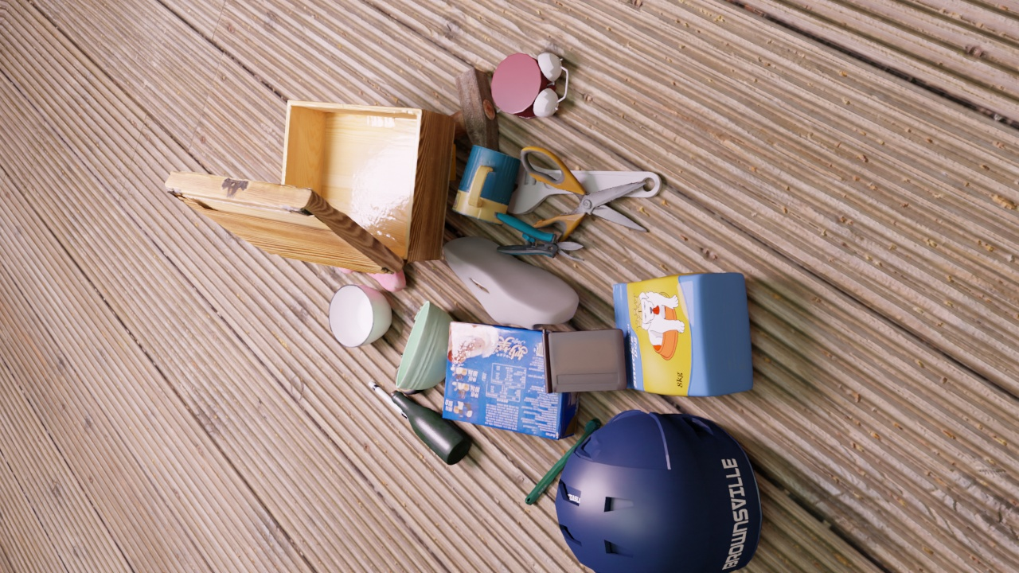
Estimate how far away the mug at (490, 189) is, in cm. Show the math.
Endpoints: (497, 151), (477, 219)
Real span ≈ 10.8 cm
Apparent span = √((497 - 477)² + (219 - 151)²) = 71 px
Focal length ≈ 730 px
Depth = focal length · real span / apparent span = 730 · 10.8 / 71 = 111.0 cm
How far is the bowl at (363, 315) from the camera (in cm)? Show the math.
Endpoints: (355, 284), (355, 347)
Real span ≈ 11.4 cm
Apparent span = 347 - 284 = 63 px
Depth = focal length · real span / apparent span = 730 · 11.4 / 63 = 132.1 cm
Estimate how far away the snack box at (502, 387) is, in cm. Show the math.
Endpoints: (443, 396), (576, 396)
Real span ≈ 20.5 cm
Apparent span = 576 - 443 = 133 px
Depth = focal length · real span / apparent span = 730 · 20.5 / 133 = 112.5 cm
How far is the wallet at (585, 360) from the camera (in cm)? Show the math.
Endpoints: (545, 360), (625, 360)
Real span ≈ 11.3 cm
Apparent span = 625 - 545 = 80 px
Depth = focal length · real span / apparent span = 730 · 11.3 / 80 = 103.1 cm
